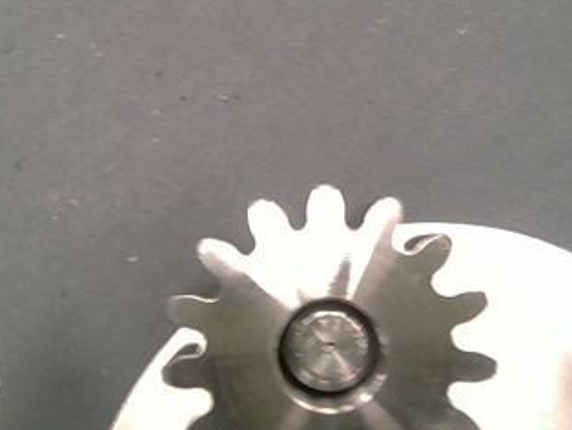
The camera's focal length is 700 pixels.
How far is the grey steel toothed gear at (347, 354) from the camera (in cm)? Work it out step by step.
Real size ≈ 4.5 cm
Edge pixels: (179, 354), (483, 354)
Size in pixels = 483 - 179 = 304 px
Depth = focal length · real size / size in pixels = 700 · 4.5 / 304 = 10.4 cm
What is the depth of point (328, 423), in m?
0.10
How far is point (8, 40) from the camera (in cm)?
14.7
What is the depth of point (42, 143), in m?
0.15
